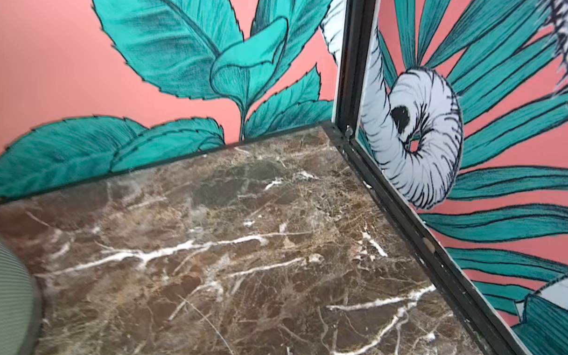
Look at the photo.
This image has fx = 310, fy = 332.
Operator: Depth of the spot at (387, 107) from the viewer? Use a full sentence.
Robot: In this image, the depth of the spot at (387, 107) is roughly 47.2 centimeters.
Operator: Find the depth of the spot at (388, 214). Use a full sentence.
Robot: The camera sees the spot at (388, 214) at a depth of 39.0 centimeters.
Operator: What's the camera depth reading for the spot at (312, 173)? Use a full sentence.
Robot: The picture puts the spot at (312, 173) at a depth of 44.1 centimeters.
Operator: Figure out whether the spot at (46, 249) or the spot at (195, 324) is nearer the camera. Use a full sentence.
Robot: For the spot at (195, 324) versus the spot at (46, 249), closer to the camera is the spot at (195, 324).
Operator: Depth of the spot at (151, 242) from the viewer? Use a full sentence.
Robot: The distance from the camera to the spot at (151, 242) is 36.9 centimeters.
Operator: What is the true 3D distance from the spot at (195, 324) to the spot at (455, 99)? Use a full sentence.
Robot: The distance of the spot at (195, 324) from the spot at (455, 99) is about 35.0 centimeters.
